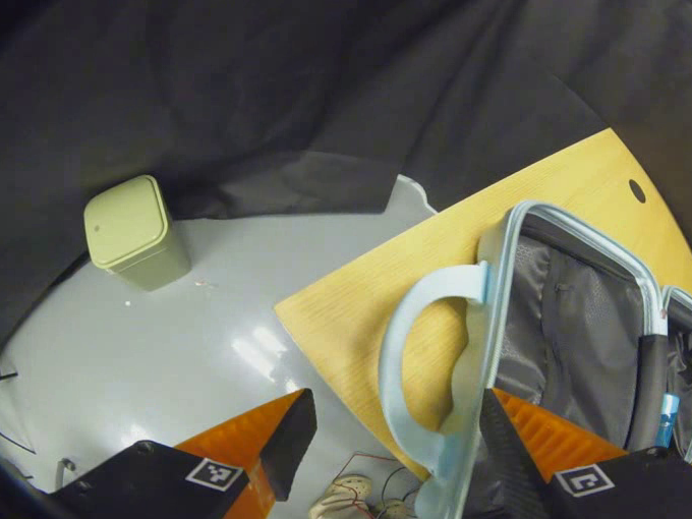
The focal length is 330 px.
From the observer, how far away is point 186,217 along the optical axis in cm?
81.7

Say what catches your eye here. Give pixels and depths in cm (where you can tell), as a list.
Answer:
- white floor (162, 362): 76.0 cm
- pale green bin (131, 230): 56.0 cm
- suitcase (508, 250)

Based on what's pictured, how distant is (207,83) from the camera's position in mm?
396

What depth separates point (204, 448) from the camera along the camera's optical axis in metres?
0.082

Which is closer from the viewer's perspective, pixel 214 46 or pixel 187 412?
pixel 214 46

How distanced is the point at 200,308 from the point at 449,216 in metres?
0.776

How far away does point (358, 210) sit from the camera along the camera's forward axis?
103.8cm

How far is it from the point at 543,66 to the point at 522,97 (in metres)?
0.115

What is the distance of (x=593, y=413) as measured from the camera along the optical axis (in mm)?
175

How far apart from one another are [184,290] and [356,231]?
0.566 meters

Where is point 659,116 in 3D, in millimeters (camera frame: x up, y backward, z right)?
(345, -357, 607)

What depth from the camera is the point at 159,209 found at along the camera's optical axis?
1.927ft

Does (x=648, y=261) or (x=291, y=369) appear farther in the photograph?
(x=291, y=369)

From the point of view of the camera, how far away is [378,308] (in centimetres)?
23.8

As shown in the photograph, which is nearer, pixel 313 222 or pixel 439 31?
pixel 439 31

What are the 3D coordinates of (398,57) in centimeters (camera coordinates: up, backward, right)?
(48.1, -55.4, 8.6)

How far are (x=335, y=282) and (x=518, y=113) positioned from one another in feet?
2.433

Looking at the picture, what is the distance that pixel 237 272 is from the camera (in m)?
0.894
